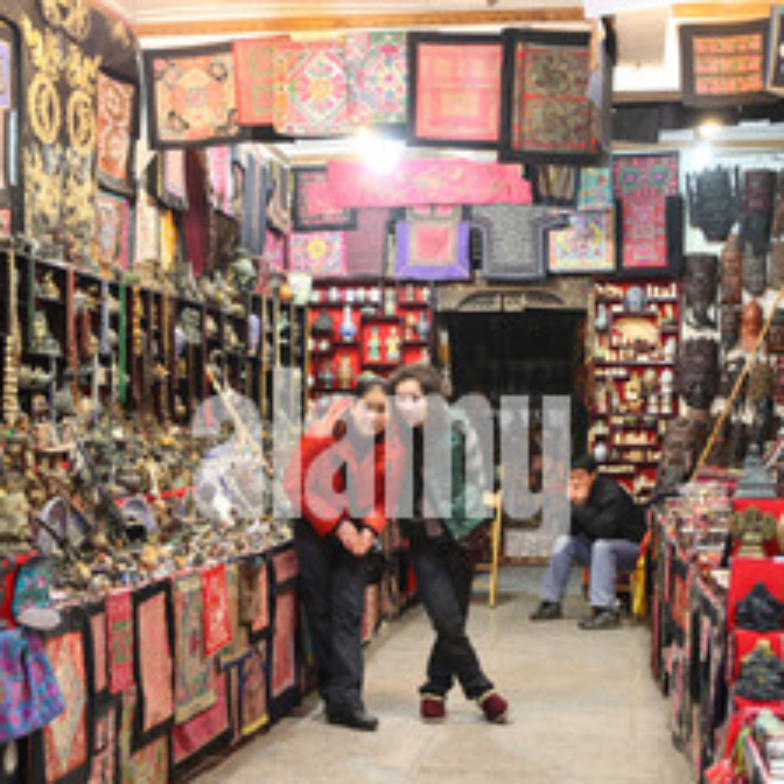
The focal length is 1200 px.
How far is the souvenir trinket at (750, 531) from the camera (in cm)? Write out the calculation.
Edges: (753, 505), (753, 557)
Actual span: about 14.4 cm
Span in the image = 557 - 505 = 52 px
Distance = focal length * actual span / span in the image = 1200 * 14.4 / 52 = 332.3 cm
